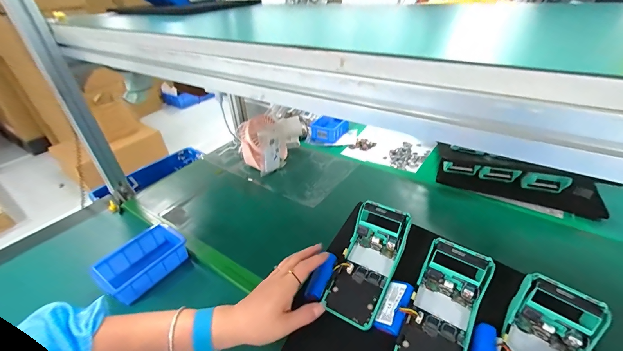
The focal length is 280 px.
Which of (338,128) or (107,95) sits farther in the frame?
(107,95)

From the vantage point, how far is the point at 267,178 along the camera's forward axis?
0.796 m

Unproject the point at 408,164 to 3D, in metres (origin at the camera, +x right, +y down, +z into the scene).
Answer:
(0.285, -0.032, 0.832)

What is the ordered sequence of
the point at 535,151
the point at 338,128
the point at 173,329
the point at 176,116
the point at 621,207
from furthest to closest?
the point at 176,116 > the point at 338,128 > the point at 621,207 > the point at 173,329 > the point at 535,151

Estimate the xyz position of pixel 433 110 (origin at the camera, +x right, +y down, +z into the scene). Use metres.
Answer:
(0.090, -0.048, 0.211)

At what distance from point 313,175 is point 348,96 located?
55.4cm

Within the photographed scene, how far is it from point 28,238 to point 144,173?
55.7 centimetres

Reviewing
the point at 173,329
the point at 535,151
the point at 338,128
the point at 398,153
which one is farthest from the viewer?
the point at 338,128

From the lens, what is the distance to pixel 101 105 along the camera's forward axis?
1.709 m

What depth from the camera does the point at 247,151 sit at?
28.64 inches

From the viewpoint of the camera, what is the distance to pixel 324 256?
0.409 m

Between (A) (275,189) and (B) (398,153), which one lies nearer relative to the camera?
(A) (275,189)

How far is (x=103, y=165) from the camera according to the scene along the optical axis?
0.861 meters

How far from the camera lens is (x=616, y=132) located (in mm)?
166

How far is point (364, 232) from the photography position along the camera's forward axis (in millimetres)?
437

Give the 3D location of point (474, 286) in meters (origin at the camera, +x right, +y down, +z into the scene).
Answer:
(0.211, 0.144, 0.367)

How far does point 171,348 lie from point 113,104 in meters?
1.858

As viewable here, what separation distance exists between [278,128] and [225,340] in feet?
1.730

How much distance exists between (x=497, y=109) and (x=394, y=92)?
7.0 cm

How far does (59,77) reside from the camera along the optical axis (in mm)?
612

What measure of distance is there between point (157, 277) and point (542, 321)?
0.593 meters

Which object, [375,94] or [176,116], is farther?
[176,116]

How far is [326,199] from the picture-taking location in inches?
29.12
